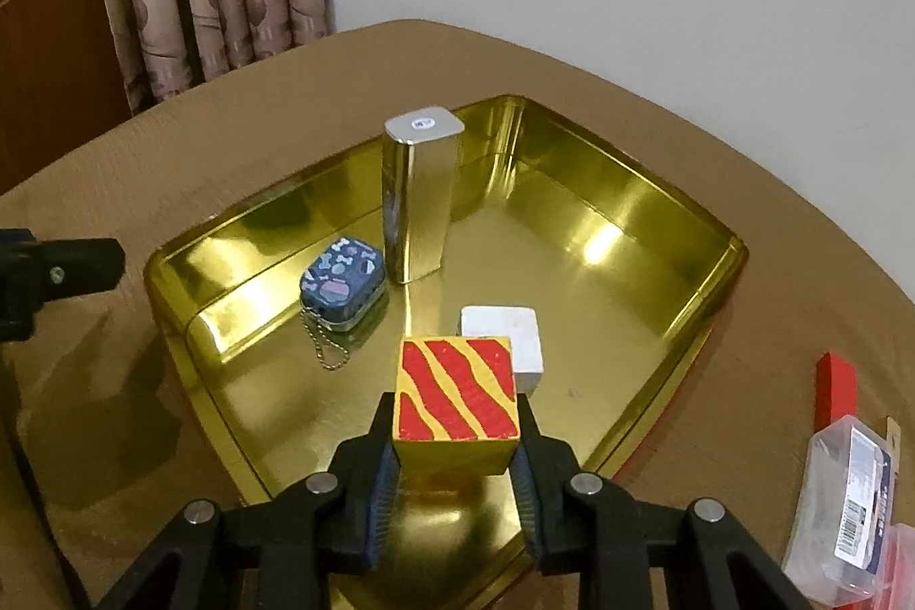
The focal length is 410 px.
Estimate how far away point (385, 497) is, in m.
0.080
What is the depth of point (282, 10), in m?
0.645
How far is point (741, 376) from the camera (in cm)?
21.8
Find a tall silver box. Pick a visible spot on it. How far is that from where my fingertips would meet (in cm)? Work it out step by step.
Where the fingertips would meet: at (465, 392), depth ≈ 12.9 cm
Tall silver box: at (423, 199), depth ≈ 18.3 cm
Forward = object depth − fingertip depth = 18.3 − 12.9 = 5.4 cm
Right of the fingertips ≈ -1.8 cm
Down from the fingertips ≈ -7.2 cm
Distance = √(forward² + right² + down²) = √(5.4² + (-1.8)² + (-7.2)²) = 9.2 cm
